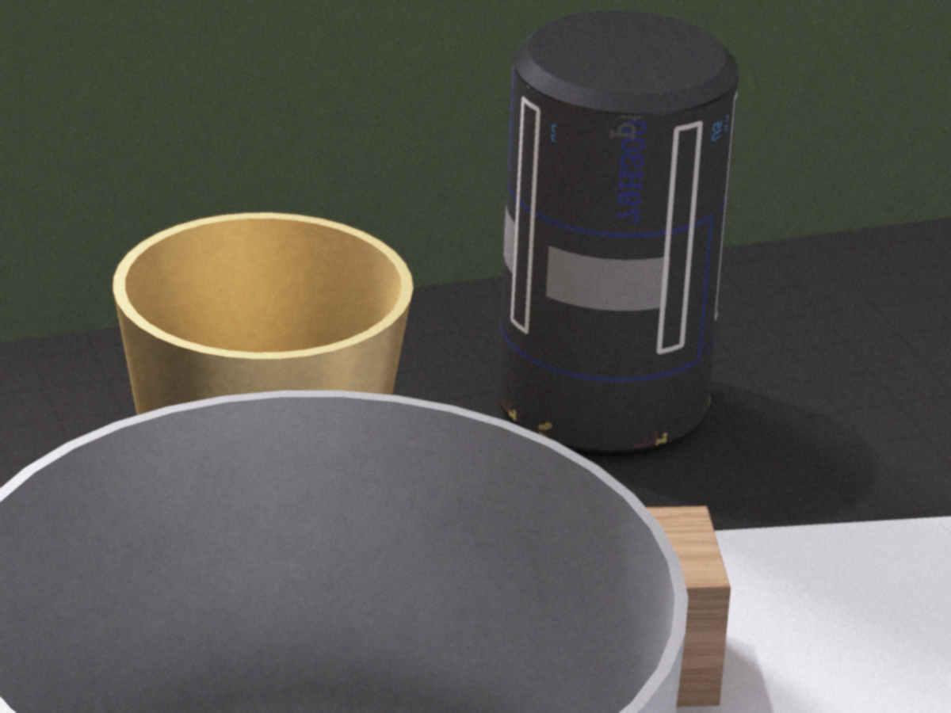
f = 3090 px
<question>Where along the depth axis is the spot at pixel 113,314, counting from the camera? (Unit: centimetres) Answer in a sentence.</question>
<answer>The distance between the lens and the spot at pixel 113,314 is 127.9 cm.</answer>
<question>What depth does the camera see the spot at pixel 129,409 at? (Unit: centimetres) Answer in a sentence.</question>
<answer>Judging by eye, the spot at pixel 129,409 is 95.2 cm from the camera.</answer>
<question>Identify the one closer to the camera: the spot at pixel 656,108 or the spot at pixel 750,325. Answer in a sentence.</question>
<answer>Comparing the spot at pixel 656,108 and the spot at pixel 750,325, the smaller distance from the camera belongs to the spot at pixel 656,108.</answer>
